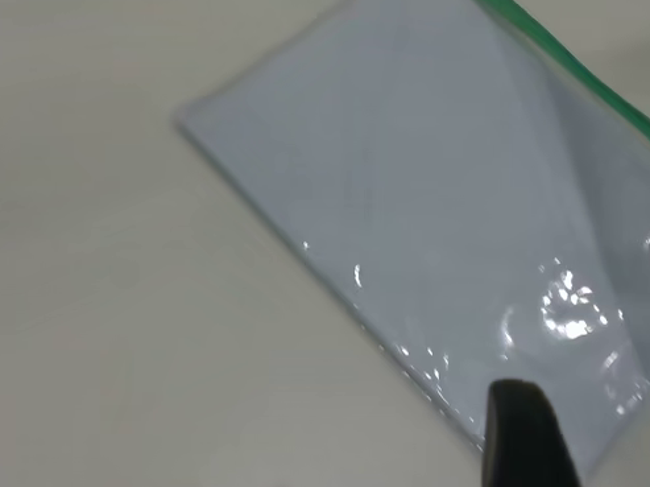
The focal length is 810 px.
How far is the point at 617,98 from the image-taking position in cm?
53.5

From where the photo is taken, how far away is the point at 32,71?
481 millimetres

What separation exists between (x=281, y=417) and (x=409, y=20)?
270mm

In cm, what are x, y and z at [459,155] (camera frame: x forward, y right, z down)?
(51.0, 8.5, -5.6)

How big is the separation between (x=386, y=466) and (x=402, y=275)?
0.364 ft

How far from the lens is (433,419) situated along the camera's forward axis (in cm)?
46.0

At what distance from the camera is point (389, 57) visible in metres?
0.521

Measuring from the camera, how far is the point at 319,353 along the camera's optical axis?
0.460 m

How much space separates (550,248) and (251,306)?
0.620 feet

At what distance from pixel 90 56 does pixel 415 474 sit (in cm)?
30.9

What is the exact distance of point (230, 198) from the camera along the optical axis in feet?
1.579

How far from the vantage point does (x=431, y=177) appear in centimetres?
50.3

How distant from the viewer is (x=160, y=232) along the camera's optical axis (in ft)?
1.530

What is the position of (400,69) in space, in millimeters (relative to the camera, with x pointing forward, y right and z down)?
(520, 48, -112)

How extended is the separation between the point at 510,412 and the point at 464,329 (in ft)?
1.218

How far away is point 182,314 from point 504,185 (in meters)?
0.215

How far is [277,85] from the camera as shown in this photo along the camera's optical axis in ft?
1.650

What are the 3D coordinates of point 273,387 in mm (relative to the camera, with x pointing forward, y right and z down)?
(450, -28, 80)
